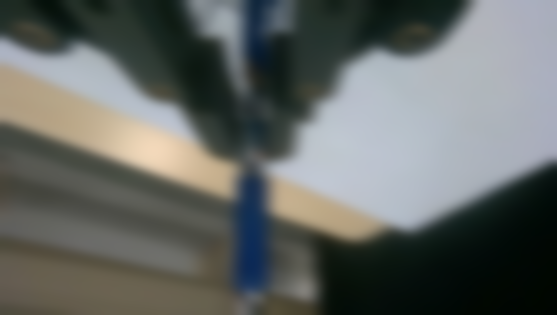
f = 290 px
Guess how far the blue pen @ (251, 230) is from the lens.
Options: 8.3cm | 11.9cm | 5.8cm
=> 8.3cm
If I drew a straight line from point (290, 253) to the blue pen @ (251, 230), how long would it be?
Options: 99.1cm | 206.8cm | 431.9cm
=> 206.8cm
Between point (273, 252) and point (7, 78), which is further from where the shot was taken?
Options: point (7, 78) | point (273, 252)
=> point (273, 252)
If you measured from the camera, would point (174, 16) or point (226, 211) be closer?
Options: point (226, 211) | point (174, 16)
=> point (174, 16)
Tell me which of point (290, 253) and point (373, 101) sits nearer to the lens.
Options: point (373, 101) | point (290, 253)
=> point (373, 101)
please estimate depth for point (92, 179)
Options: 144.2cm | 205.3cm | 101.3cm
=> 144.2cm
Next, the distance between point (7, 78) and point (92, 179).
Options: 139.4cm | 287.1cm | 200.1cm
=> 139.4cm
